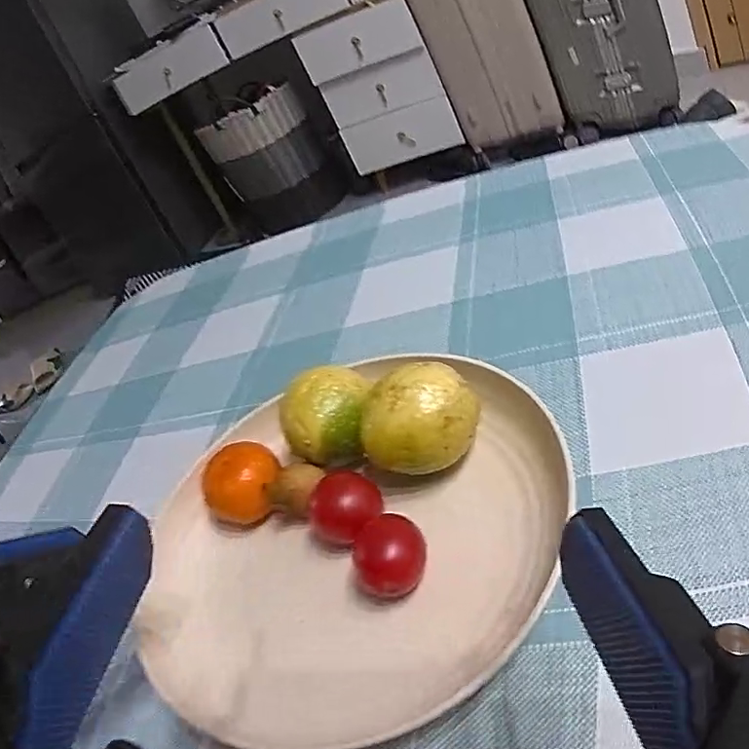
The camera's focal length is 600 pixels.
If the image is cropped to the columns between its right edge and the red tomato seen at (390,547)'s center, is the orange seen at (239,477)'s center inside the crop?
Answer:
no
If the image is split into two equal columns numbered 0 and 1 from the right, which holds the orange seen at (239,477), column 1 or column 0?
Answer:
column 1
